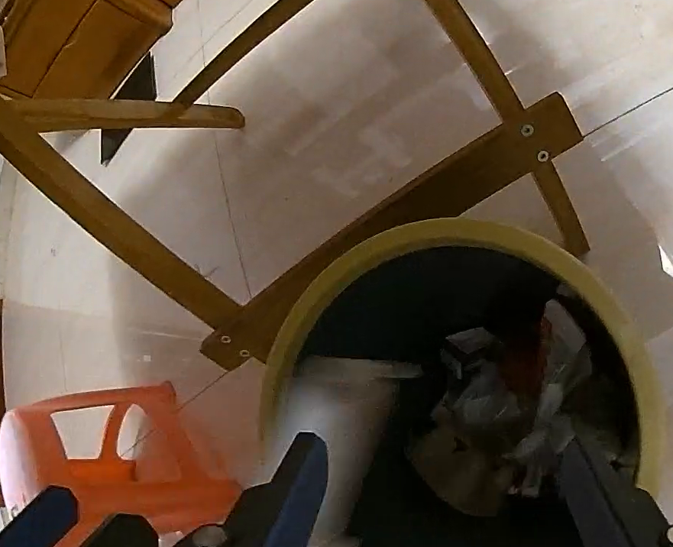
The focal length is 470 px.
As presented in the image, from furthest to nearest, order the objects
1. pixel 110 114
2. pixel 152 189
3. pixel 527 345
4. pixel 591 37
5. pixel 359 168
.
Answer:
1. pixel 152 189
2. pixel 359 168
3. pixel 110 114
4. pixel 591 37
5. pixel 527 345

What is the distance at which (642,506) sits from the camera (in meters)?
0.070

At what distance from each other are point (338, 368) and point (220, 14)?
1121 millimetres

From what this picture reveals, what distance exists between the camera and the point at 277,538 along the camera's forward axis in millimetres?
81

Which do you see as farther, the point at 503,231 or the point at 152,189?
the point at 152,189

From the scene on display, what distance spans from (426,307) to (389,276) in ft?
0.211

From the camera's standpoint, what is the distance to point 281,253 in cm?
69.5

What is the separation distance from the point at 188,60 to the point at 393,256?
1080 mm

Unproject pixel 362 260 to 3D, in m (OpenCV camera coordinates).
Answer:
(0.016, -0.008, 0.297)

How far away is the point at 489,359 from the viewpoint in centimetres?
38.3

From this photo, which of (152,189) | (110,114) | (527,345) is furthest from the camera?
(152,189)

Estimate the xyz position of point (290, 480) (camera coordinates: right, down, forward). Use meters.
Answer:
(-0.012, 0.045, 0.098)

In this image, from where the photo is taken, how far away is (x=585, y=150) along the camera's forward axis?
0.443 m

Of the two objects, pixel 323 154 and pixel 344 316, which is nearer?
pixel 344 316

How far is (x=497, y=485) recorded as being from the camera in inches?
13.74

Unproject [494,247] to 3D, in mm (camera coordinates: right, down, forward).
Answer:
(79, -14, 228)

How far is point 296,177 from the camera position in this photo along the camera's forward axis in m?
0.717

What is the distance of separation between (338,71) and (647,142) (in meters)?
0.495

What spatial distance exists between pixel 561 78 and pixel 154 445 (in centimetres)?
86.1

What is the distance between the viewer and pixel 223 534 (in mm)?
80

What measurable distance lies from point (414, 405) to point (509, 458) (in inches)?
4.01

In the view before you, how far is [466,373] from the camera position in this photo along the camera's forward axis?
0.390 m
